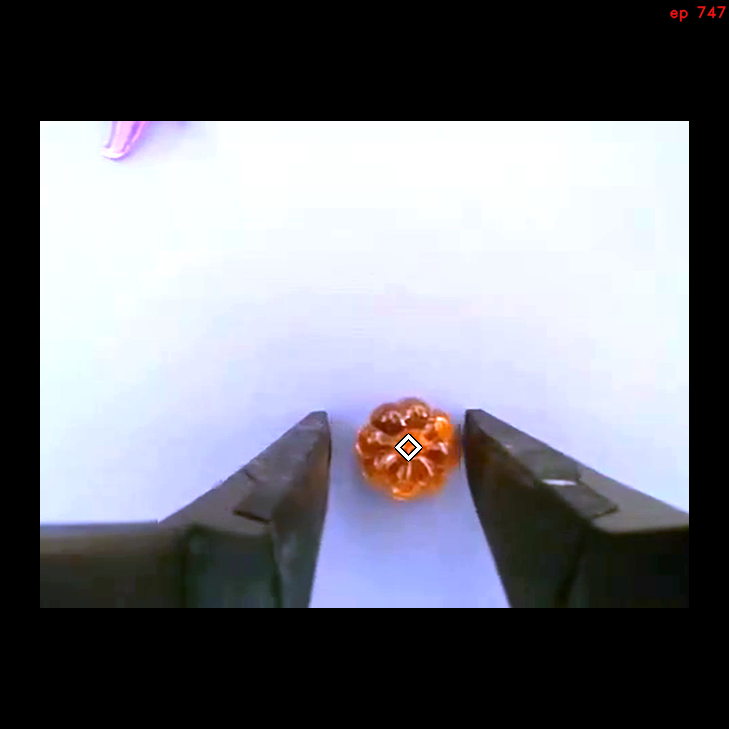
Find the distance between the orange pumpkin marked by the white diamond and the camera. Close to 4.0 in.
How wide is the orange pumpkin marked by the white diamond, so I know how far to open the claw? It's about 0.9 in across.
